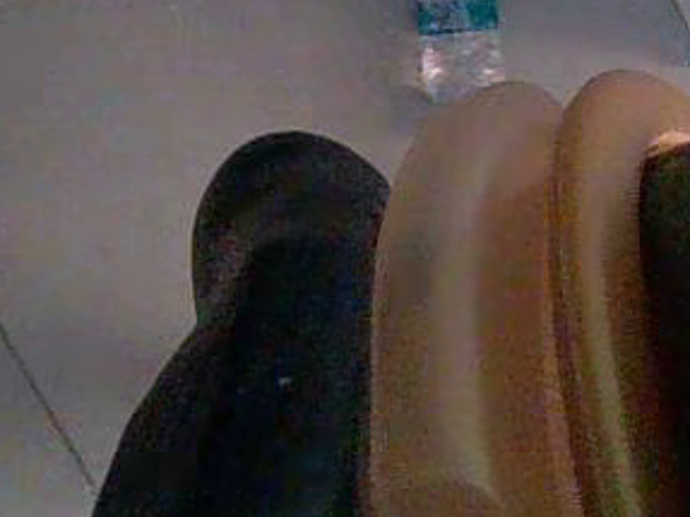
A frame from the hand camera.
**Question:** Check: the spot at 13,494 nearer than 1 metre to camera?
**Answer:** yes

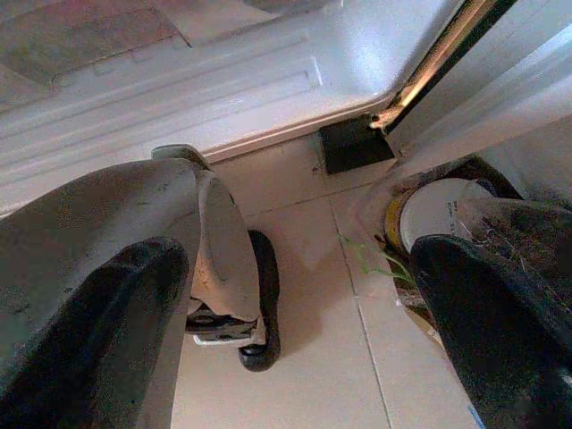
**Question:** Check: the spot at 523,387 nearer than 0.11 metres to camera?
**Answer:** yes

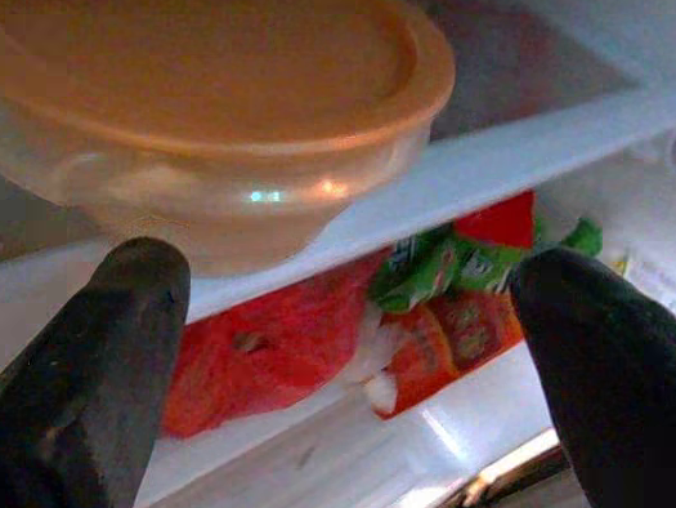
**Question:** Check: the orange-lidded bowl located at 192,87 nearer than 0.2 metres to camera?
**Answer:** yes

